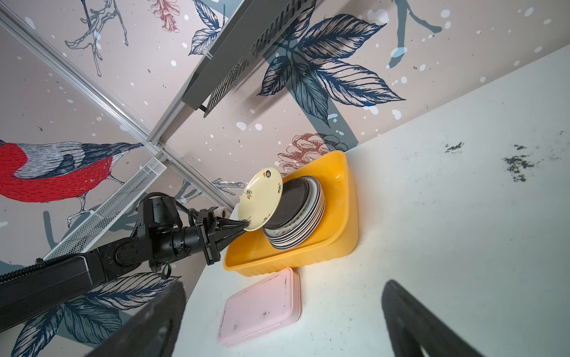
**Question:** Is the gripper opening of 20 cm too narrow to fit around the pink box located at [264, 308]? Reply YES or NO.
**Answer:** NO.

**Question:** Taking the yellow plastic bin located at [317, 247] as the starting point, is the black plate located at [295, 187] up or down in the frame?
**Answer:** Up.

**Question:** In the displayed image, does the pink box located at [264, 308] lie down or up relative to the cream plate located at [260, 198]?
**Answer:** Down.

**Question:** Is the cream plate located at [260, 198] supposed to come closer to the camera or go farther from the camera to get to the yellow plastic bin located at [317, 247]?
**Answer:** Closer.

